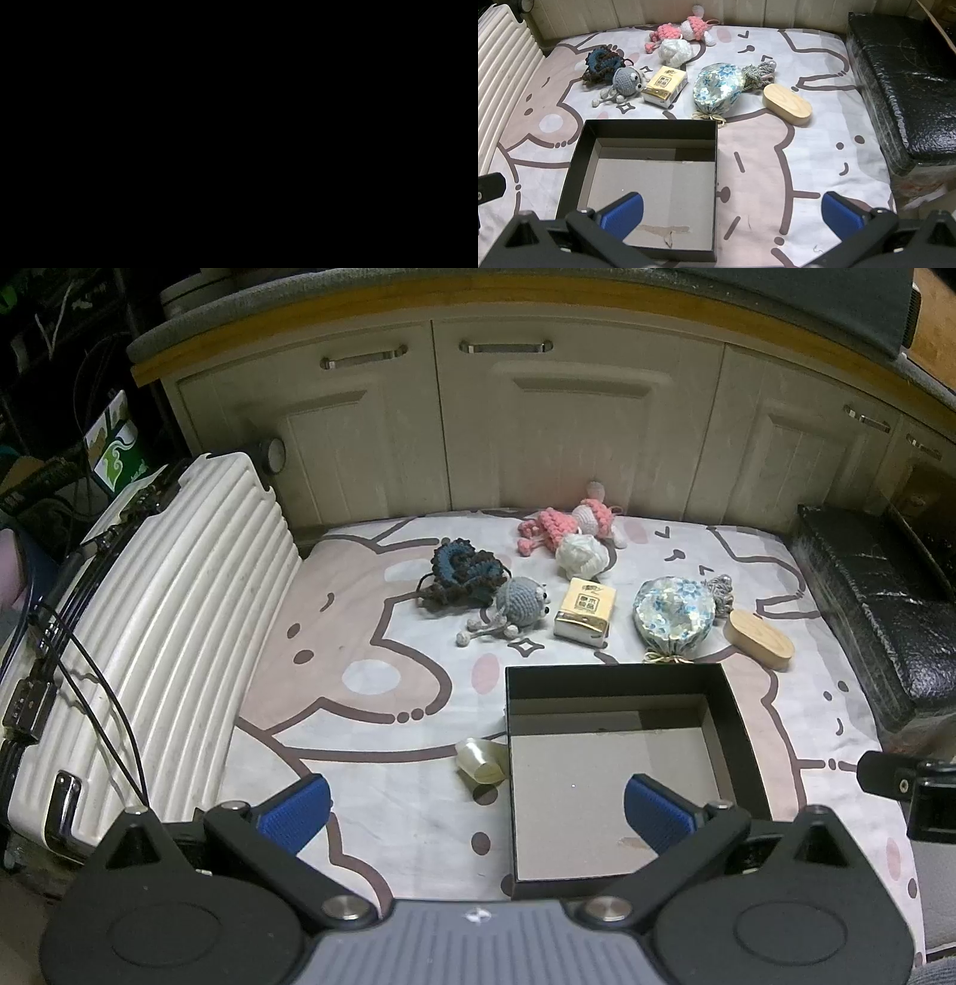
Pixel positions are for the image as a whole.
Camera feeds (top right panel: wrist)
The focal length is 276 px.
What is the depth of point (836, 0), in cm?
52.7
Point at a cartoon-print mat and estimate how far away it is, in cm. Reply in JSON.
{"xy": [821, 129], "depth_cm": 44.2}
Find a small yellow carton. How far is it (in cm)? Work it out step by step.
Position in the image: (666, 87)
Endpoints: (652, 104), (678, 68)
Size in pixels = √((678 - 652)² + (104 - 68)²) = 44 px
Real size ≈ 7.9 cm
Distance from the camera = focal length × real size / size in pixels = 276 × 7.9 / 44 = 49.6 cm
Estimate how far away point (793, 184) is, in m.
0.379
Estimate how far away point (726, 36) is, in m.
0.577
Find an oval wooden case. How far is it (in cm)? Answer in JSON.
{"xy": [787, 99], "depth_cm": 45.1}
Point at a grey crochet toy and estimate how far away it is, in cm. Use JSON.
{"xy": [626, 83], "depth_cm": 44.9}
